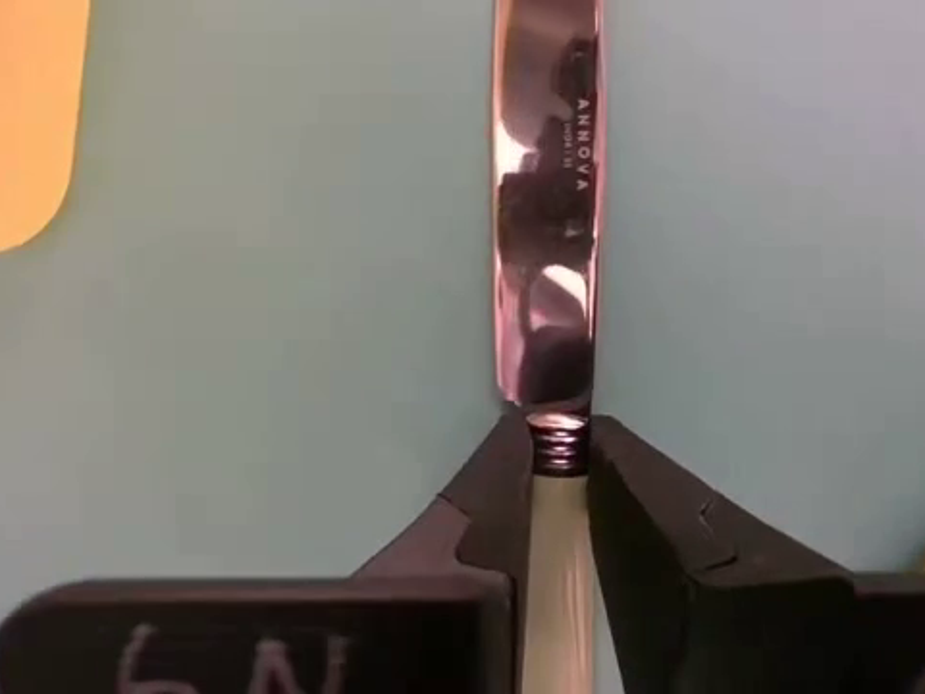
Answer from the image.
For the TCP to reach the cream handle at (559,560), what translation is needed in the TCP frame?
For the tool tip to get to the cream handle at (559,560), move it 0.002 m to the left, 0.018 m down and 0.007 m back.
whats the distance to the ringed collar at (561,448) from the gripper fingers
From the fingertips, the distance to the ringed collar at (561,448) comes to 0.003 m.
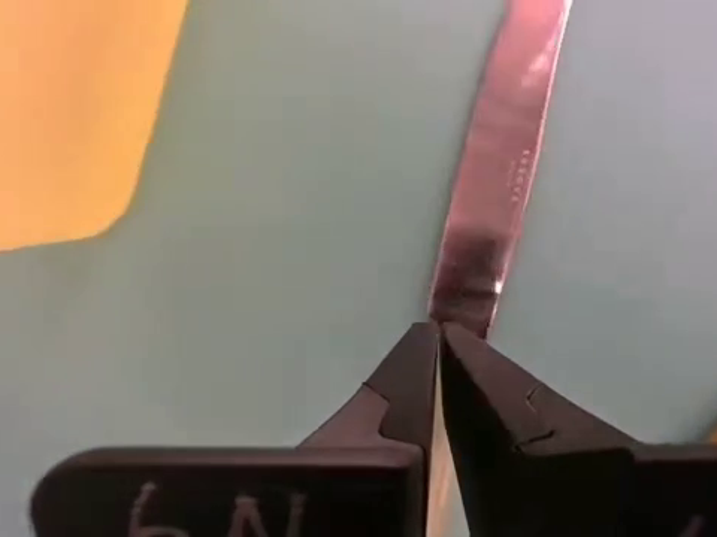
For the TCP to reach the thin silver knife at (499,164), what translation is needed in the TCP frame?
For the tool tip to get to the thin silver knife at (499,164), move it 0.018 m to the right, 0.034 m up and 0.042 m forward.
